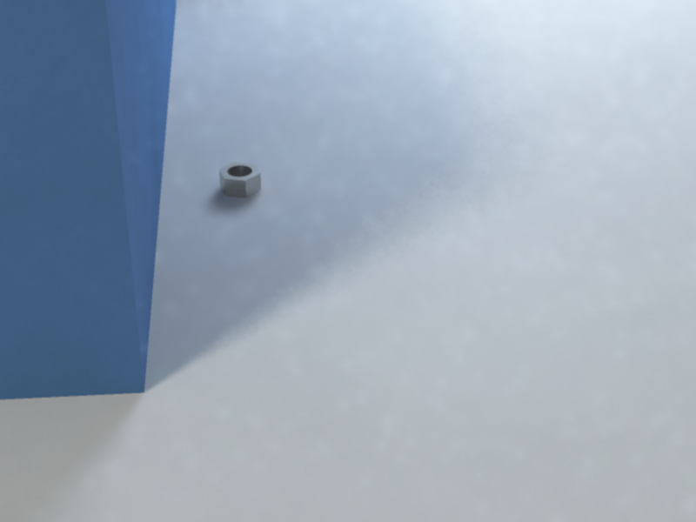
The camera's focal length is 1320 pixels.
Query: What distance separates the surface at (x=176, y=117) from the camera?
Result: 50.9cm
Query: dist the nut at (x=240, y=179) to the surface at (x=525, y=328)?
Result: 11.9cm
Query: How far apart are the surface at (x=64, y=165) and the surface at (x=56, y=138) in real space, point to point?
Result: 0.7cm
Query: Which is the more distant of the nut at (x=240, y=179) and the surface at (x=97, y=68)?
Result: the nut at (x=240, y=179)
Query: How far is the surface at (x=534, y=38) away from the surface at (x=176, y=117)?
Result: 16.9cm
